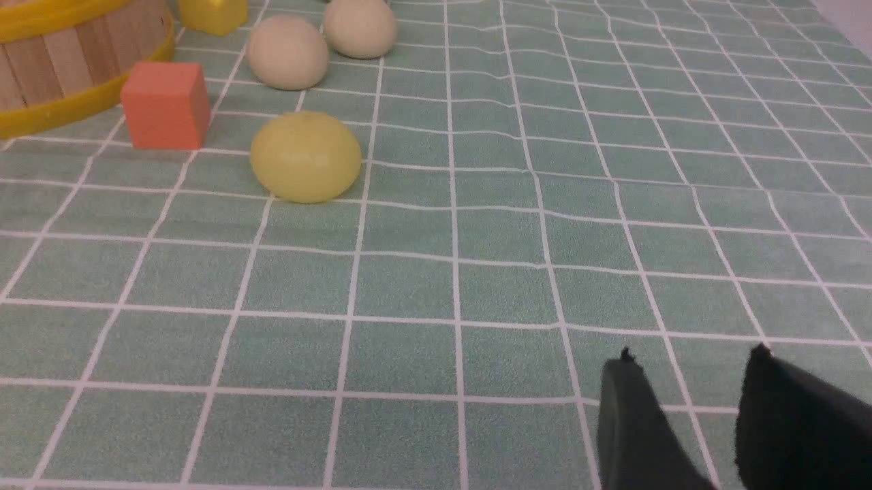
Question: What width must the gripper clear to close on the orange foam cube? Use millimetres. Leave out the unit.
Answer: 46

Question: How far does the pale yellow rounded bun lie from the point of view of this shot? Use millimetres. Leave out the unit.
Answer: 305

